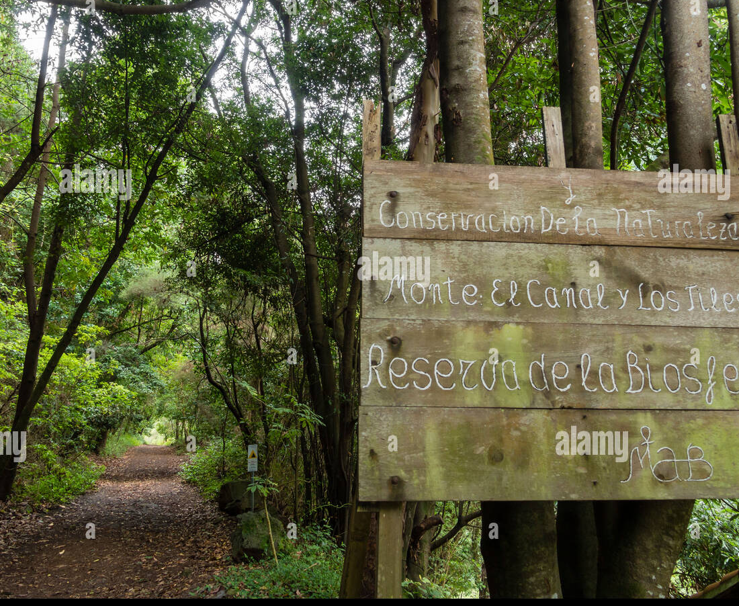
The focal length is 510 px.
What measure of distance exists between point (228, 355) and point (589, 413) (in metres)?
8.54

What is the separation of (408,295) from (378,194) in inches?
16.9

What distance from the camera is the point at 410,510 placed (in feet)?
17.7

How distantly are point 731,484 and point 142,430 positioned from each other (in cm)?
2547

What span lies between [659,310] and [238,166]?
6970mm

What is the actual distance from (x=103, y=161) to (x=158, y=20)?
7.57 feet

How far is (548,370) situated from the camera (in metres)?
1.95

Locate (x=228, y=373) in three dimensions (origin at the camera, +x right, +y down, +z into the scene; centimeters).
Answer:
(-246, 124, 917)

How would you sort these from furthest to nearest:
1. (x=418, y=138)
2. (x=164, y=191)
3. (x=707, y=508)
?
(x=164, y=191) > (x=707, y=508) > (x=418, y=138)

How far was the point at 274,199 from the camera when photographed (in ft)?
26.1

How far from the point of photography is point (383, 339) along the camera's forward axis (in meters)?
1.91

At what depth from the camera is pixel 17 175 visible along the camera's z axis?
723 cm

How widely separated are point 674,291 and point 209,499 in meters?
11.3

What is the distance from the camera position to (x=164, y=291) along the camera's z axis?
14.3 m

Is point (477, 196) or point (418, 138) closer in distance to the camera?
point (477, 196)

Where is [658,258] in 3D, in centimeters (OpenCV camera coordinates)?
(121, -19, 209)

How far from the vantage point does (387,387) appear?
187cm

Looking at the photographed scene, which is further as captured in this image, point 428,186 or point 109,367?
point 109,367

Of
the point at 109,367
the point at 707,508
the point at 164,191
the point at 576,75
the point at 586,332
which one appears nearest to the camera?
the point at 586,332

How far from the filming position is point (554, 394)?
6.31ft

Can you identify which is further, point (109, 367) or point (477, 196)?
point (109, 367)

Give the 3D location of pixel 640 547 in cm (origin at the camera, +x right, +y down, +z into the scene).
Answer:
(120, 108, 222)

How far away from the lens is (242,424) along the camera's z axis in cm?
944
